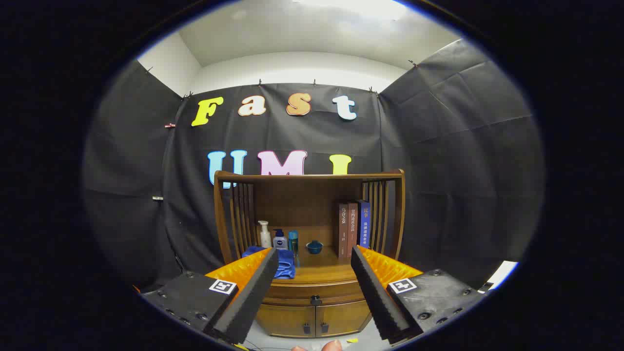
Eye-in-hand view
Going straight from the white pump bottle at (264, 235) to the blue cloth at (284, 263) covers 19.0 cm.
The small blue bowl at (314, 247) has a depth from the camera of 62.8 cm.
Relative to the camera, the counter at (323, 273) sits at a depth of 47.4 cm.
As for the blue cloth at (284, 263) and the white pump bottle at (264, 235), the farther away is the white pump bottle.
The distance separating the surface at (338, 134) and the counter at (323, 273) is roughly 103.5 cm.
